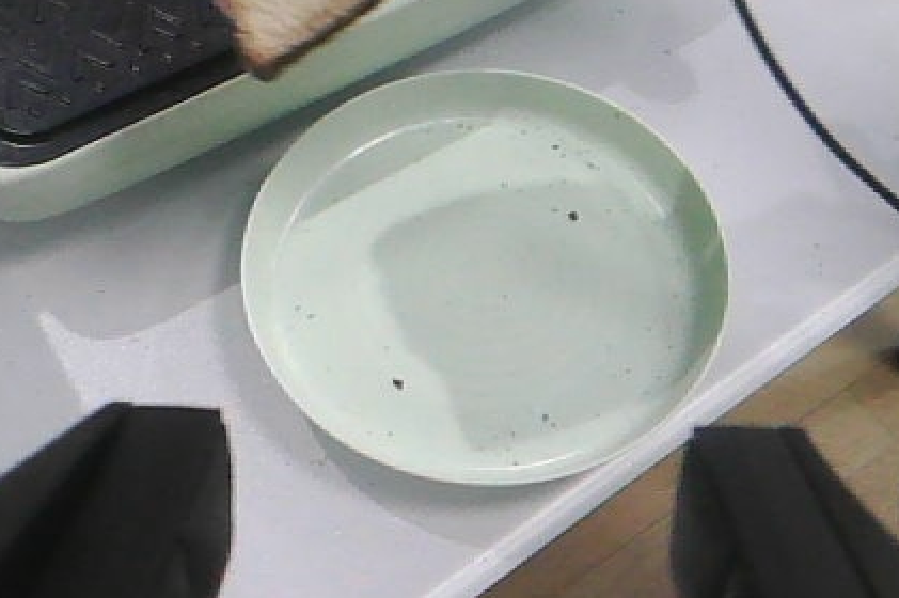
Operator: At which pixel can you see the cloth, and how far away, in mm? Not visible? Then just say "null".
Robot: null
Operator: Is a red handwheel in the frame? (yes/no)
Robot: no
